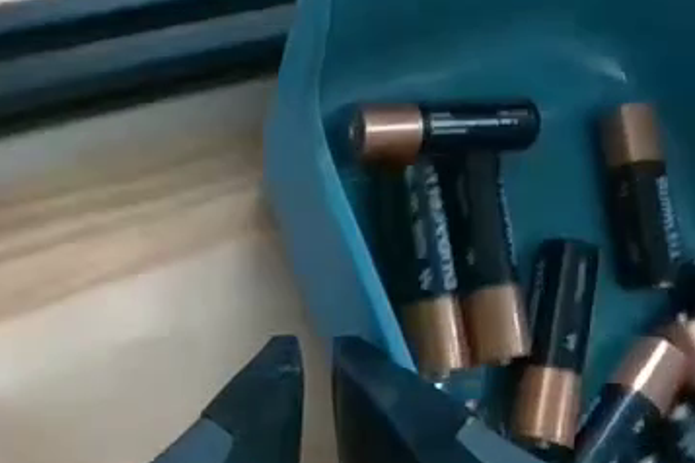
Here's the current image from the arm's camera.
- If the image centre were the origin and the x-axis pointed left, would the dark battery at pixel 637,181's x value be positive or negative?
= negative
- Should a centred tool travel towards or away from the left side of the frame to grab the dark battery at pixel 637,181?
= away from
